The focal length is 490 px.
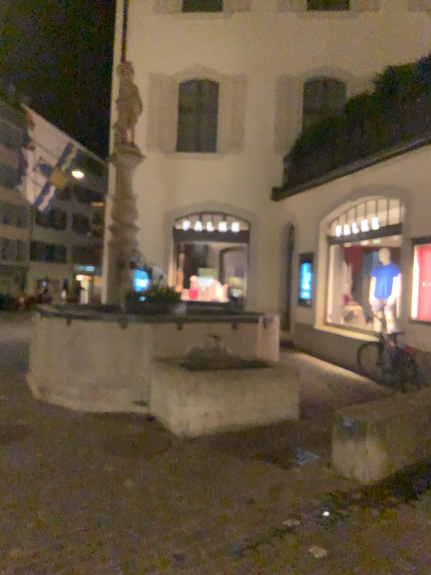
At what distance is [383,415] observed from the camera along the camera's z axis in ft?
12.9

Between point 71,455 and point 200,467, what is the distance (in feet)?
3.57

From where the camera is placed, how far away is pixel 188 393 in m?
4.80

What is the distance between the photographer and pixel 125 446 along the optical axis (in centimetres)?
432

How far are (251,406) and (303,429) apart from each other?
1.84ft

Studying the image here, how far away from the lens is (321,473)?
3.89 m

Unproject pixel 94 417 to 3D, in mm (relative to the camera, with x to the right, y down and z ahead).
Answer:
(-1220, 1384, 4926)

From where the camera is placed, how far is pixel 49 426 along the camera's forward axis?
15.3ft

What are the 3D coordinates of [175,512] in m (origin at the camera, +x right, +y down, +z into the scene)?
(-0.26, 1.54, 3.24)

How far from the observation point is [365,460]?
3758mm

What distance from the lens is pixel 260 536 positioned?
2957 millimetres

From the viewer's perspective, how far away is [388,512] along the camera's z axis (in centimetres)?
330

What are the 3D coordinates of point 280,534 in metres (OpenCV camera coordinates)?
(0.41, 1.55, 2.98)

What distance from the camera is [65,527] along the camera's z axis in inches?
119

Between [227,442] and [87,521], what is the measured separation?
5.60 feet
